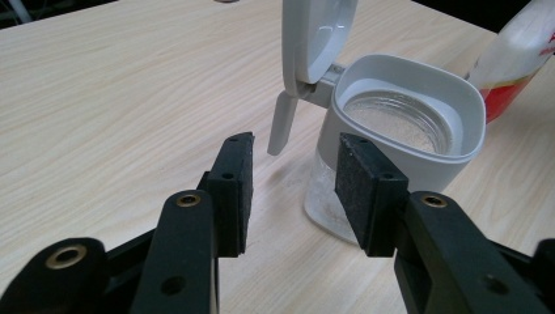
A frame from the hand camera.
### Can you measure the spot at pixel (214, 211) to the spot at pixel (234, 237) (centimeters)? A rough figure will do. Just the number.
1

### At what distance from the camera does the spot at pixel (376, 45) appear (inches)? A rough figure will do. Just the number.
15

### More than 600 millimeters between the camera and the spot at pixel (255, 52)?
nope

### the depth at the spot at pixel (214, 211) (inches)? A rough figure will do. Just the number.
3

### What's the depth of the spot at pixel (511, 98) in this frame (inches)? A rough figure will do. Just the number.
10

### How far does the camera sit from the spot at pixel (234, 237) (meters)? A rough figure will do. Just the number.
0.08

